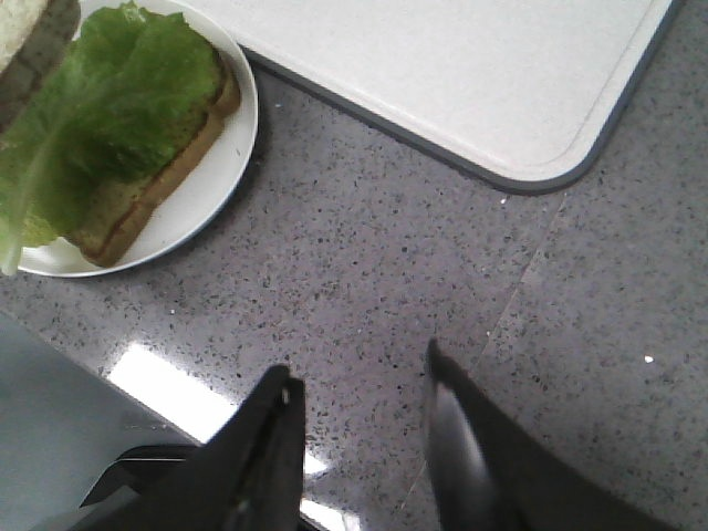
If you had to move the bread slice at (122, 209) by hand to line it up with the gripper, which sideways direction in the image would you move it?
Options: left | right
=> right
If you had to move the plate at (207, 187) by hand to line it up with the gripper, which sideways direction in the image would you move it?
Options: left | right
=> right
